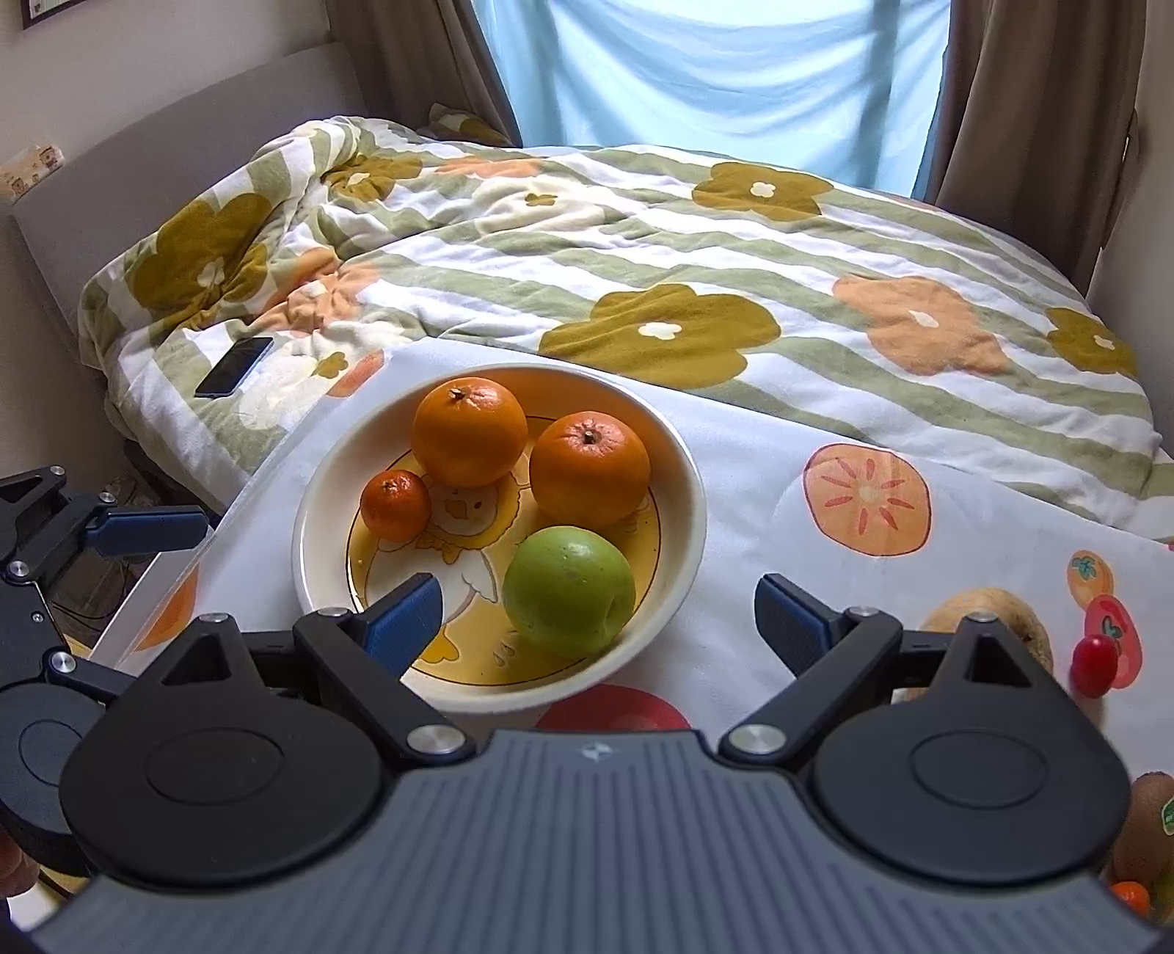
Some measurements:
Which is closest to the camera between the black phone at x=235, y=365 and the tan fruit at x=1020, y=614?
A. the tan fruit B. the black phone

A. the tan fruit

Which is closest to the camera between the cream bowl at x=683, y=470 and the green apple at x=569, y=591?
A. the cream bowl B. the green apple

B. the green apple

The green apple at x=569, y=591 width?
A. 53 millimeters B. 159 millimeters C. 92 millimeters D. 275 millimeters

A. 53 millimeters

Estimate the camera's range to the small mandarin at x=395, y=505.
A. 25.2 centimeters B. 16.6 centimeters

A. 25.2 centimeters

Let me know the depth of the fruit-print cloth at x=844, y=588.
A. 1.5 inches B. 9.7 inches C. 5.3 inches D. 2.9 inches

B. 9.7 inches

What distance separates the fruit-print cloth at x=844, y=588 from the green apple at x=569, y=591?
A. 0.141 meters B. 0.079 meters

A. 0.141 meters

